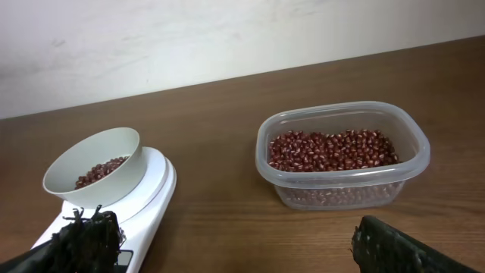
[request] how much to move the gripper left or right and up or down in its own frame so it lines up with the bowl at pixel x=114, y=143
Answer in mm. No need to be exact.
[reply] Left: 187 mm; down: 88 mm.
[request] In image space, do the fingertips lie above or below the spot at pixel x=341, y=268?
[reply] Above.
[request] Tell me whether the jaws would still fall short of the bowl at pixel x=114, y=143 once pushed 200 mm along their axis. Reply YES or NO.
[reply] YES.
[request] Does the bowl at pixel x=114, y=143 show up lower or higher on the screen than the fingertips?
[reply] Higher.
